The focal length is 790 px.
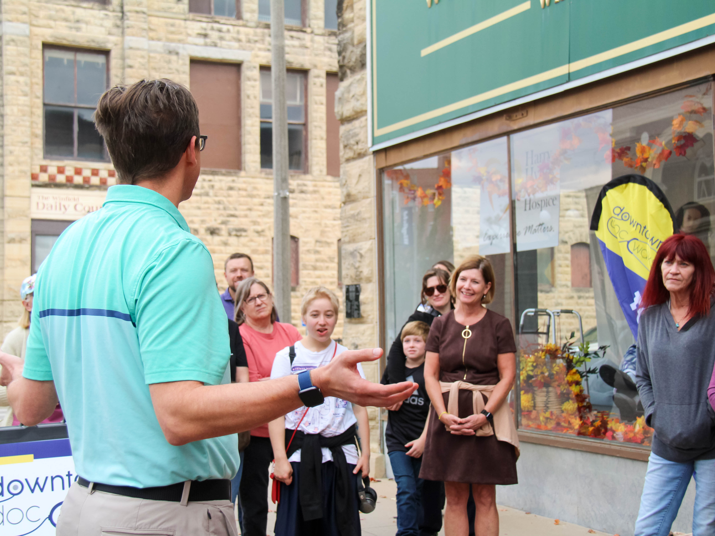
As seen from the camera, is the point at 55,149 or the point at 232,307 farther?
the point at 55,149

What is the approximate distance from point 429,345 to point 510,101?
2604 mm

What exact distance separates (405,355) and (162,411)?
420 centimetres

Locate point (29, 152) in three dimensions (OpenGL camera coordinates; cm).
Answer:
(-742, 262, -1779)

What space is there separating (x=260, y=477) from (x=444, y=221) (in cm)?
376

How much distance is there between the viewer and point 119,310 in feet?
5.92

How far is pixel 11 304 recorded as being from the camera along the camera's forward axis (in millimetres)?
17629

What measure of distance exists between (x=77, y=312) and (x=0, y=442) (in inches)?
97.0

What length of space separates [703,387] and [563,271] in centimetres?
290

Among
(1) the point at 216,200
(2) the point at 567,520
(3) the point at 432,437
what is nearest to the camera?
(3) the point at 432,437

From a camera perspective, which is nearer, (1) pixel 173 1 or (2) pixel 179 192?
(2) pixel 179 192

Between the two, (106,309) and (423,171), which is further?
(423,171)

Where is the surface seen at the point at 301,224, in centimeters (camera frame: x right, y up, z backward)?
(-135, 106, -1905)

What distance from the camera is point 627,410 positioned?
242 inches

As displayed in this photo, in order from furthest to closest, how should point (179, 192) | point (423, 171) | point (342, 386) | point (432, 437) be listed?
point (423, 171)
point (432, 437)
point (179, 192)
point (342, 386)

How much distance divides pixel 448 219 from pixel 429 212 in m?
0.24

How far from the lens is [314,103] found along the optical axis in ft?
63.8

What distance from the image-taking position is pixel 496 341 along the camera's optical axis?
507 cm

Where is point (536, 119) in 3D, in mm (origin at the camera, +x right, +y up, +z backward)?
(1513, 1258, -6644)

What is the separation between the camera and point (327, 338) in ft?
16.5

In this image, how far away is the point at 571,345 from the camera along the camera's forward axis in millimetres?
6796

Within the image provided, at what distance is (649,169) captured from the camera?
622cm

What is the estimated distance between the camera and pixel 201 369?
5.63 ft
